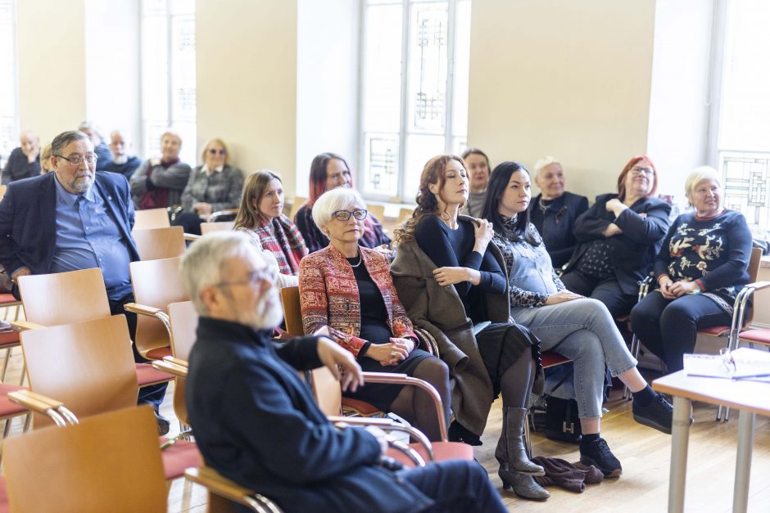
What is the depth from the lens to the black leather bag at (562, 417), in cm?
421.9
